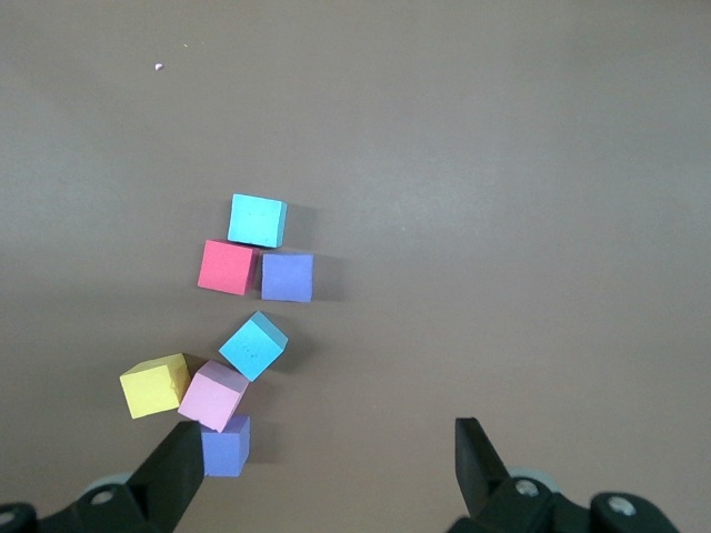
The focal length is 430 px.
* **forward reach from the jaw tips to the pink block at x=216, y=391:** 37.4 centimetres
* **end effector lateral offset to the pink block at x=216, y=391:** 16.8 centimetres to the left
* **in-plane offset from the tool axis to the light blue block at x=258, y=219:** 11.0 centimetres to the left, 7.7 centimetres up
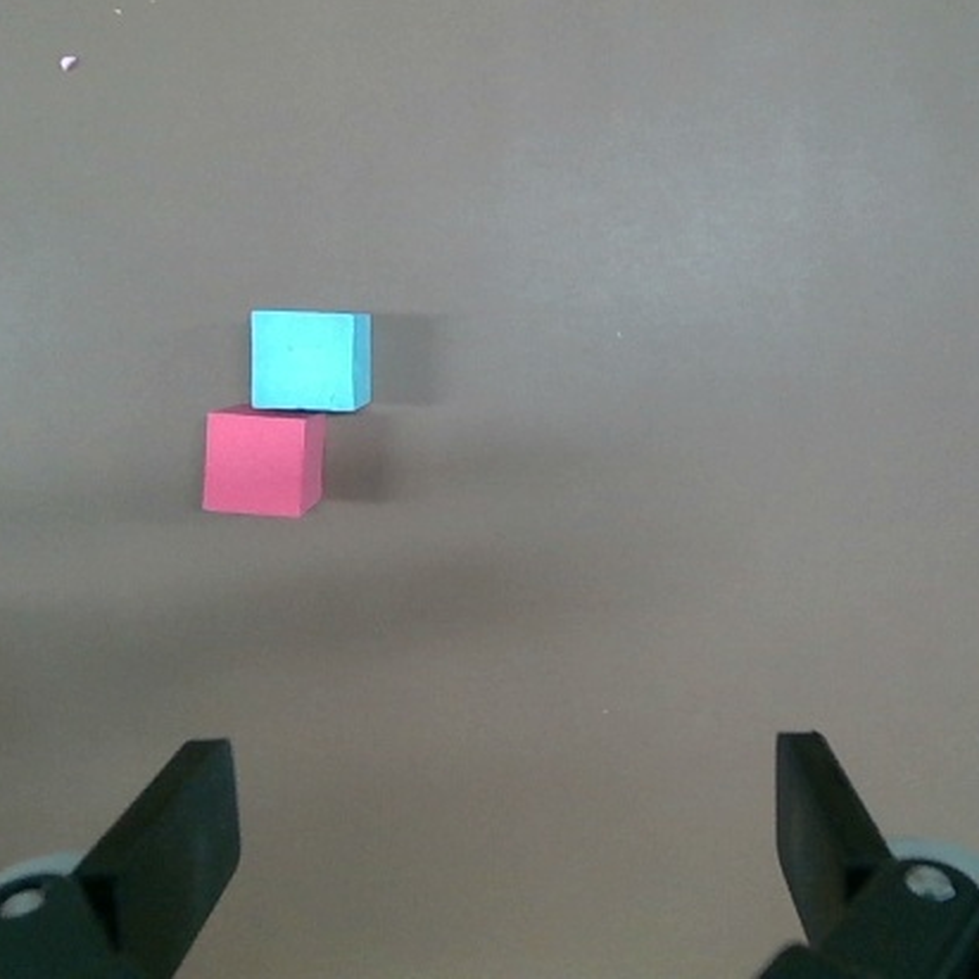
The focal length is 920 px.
* **forward reach from the jaw tips to the pale pink block at x=264, y=457:** 39.0 centimetres
* **end effector lateral offset to the light blue block at x=312, y=359:** 13.8 centimetres to the left
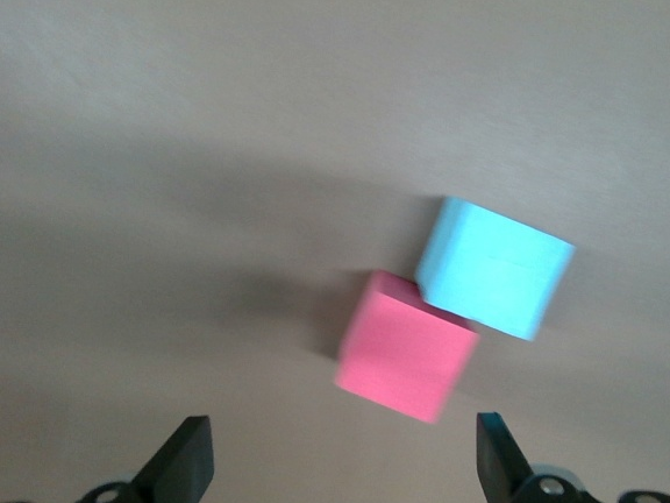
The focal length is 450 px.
* **forward reach from the jaw tips to the pink block at x=407, y=349:** 8.3 centimetres
* **end effector lateral offset to the pink block at x=407, y=349:** 2.9 centimetres to the right
